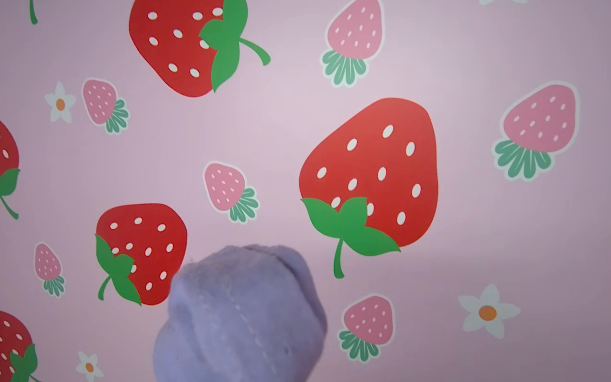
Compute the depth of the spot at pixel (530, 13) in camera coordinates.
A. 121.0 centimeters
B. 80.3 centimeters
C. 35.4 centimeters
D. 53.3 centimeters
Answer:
C.
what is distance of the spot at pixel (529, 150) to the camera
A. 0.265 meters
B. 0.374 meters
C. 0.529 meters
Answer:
B.
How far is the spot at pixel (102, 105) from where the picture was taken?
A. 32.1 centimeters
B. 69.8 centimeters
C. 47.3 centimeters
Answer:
C.
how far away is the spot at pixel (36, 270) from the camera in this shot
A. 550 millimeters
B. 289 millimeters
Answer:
A.
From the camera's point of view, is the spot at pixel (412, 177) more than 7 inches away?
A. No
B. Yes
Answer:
B.
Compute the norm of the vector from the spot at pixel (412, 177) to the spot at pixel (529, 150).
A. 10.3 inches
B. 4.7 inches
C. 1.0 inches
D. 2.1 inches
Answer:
B.
